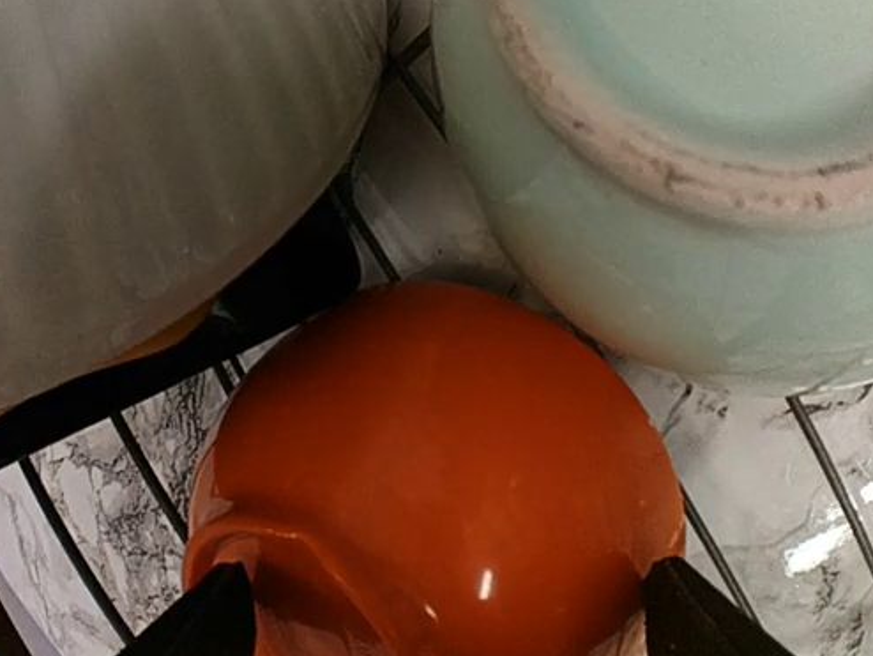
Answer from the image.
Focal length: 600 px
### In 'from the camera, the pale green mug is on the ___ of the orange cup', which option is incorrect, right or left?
left

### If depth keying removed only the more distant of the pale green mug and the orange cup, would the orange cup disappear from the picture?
yes

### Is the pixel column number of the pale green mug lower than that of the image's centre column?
no

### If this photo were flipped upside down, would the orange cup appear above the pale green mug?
yes

